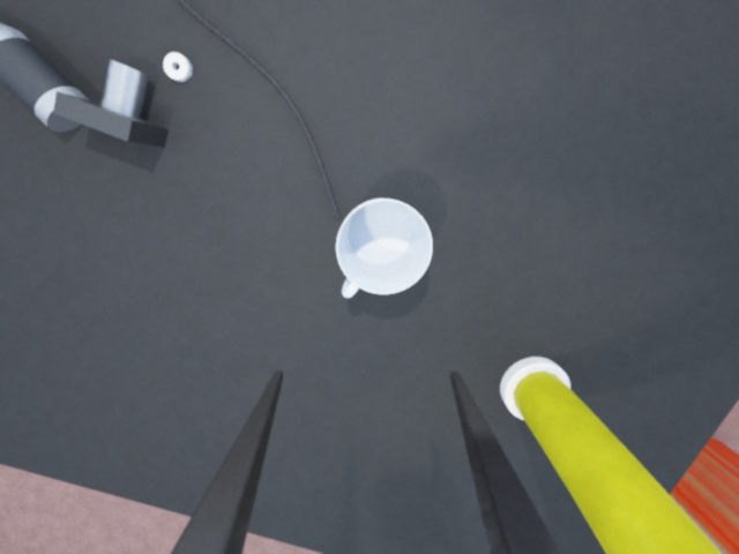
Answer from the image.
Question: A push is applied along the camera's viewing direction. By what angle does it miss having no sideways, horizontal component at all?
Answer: About 15°.

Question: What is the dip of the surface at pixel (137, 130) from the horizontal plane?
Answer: About 90°.

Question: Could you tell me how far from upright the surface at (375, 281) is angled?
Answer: About 3°.

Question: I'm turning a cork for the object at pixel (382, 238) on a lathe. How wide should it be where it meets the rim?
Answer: About 9.1 cm.

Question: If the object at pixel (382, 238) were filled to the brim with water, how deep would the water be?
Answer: About 10.0 cm.

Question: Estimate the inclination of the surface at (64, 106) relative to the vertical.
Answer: About 90°.

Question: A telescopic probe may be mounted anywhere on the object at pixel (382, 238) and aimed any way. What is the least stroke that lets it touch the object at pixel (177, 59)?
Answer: About 23.3 cm.

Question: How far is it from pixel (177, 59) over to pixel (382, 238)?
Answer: About 29.8 cm.

